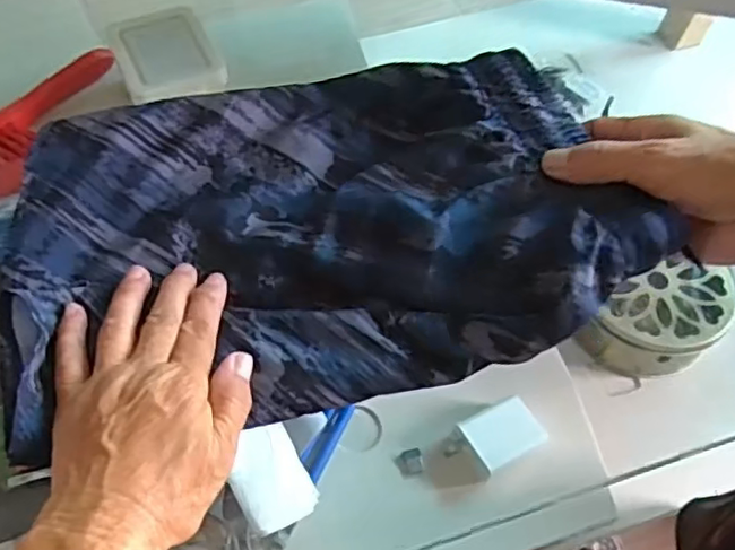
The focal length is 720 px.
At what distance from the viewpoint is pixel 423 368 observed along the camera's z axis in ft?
1.272

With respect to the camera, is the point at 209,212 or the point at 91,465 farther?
the point at 209,212

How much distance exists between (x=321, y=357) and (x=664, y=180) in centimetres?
19.6

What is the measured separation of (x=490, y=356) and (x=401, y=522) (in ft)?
0.725

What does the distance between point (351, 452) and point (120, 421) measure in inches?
10.57

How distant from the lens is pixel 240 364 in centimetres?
38.3

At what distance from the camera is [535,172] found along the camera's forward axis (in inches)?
16.54

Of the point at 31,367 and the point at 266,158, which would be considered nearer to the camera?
the point at 31,367

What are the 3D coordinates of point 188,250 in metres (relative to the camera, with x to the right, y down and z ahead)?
(-0.110, -0.015, 0.437)

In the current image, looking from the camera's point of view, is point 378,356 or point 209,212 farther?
point 209,212

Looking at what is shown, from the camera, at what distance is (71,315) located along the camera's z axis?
389 millimetres

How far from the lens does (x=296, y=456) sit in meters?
0.534

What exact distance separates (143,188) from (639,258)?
0.961ft

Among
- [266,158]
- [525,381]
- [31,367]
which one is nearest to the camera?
[31,367]

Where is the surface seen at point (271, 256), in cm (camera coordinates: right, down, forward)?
(-5.6, -1.0, 41.6)

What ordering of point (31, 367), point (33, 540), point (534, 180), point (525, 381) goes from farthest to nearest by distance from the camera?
point (525, 381), point (534, 180), point (31, 367), point (33, 540)

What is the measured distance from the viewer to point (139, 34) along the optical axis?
71.4cm

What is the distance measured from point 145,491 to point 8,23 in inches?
46.57

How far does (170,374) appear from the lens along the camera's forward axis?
358mm

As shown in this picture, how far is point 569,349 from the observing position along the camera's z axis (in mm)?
713

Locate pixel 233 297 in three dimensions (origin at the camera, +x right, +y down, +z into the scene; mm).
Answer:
(-79, 13, 417)

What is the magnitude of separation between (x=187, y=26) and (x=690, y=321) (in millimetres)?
556

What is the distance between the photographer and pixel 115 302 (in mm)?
394
